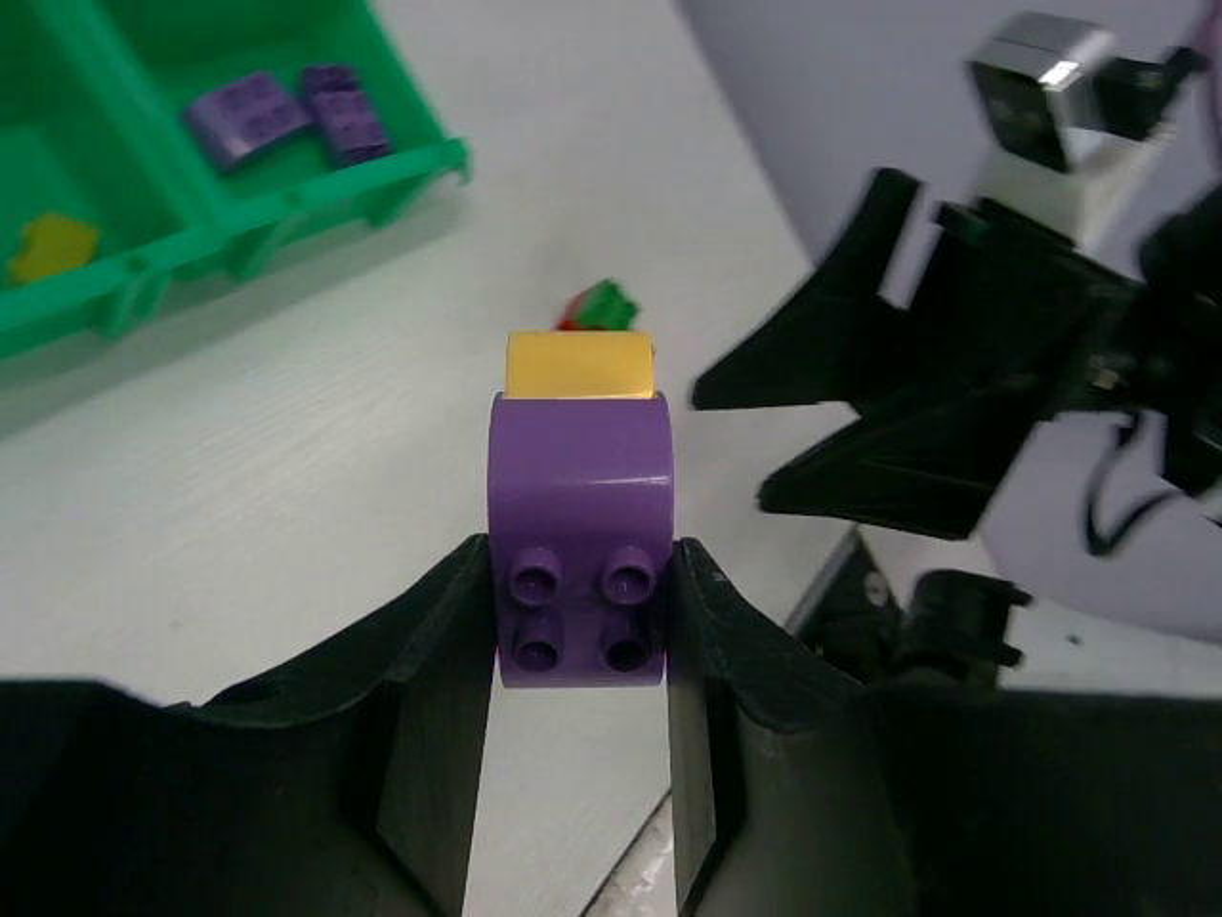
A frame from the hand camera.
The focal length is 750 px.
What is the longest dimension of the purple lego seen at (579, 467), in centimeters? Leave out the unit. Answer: 5.4
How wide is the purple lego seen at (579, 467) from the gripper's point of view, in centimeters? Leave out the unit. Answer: 3.1
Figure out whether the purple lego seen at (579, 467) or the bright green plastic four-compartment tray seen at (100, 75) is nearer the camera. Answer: purple lego
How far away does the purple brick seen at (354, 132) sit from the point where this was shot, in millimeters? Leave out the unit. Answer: 397
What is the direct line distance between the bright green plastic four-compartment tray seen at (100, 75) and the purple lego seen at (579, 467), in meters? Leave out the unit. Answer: 0.274
